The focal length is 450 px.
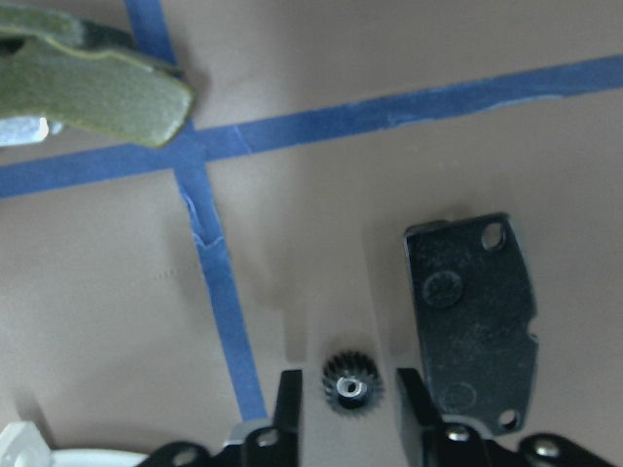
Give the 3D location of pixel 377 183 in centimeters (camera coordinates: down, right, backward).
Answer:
(-1.7, 2.1, -14.9)

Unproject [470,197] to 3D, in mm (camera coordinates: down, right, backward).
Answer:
(-13, 53, -152)

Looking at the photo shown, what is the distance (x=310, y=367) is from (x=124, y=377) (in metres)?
0.07

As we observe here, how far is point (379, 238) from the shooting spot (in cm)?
15.5

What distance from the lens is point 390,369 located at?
0.17 metres

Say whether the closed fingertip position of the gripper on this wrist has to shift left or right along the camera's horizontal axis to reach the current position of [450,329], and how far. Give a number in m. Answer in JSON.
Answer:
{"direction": "right", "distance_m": 0.034}

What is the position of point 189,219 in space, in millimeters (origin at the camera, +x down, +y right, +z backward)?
(-5, -41, -149)

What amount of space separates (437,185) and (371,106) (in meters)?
0.03

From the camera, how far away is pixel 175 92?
0.388 ft

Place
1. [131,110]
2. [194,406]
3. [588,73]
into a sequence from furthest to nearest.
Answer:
[194,406]
[588,73]
[131,110]

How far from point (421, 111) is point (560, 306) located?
0.299 ft

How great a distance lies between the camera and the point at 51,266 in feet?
0.50

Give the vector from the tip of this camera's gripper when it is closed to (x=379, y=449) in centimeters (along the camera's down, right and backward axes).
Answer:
(3.1, 1.4, -2.5)

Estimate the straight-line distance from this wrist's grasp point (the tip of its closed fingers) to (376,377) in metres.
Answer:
0.01

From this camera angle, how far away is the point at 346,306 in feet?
0.53

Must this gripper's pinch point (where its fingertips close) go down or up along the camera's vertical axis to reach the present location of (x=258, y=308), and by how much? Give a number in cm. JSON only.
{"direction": "up", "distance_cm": 3.1}

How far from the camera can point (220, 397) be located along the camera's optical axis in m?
0.17

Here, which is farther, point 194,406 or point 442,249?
point 194,406

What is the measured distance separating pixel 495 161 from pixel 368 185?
0.140 feet

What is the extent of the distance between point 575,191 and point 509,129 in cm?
3.3

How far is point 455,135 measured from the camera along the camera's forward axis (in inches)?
5.71

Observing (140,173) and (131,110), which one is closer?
(131,110)

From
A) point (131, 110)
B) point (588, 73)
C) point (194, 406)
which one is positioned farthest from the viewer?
point (194, 406)

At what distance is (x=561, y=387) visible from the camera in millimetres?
180

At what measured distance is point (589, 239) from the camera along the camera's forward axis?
159mm

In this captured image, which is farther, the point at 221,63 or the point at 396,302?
the point at 396,302

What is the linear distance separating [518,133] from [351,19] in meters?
0.06
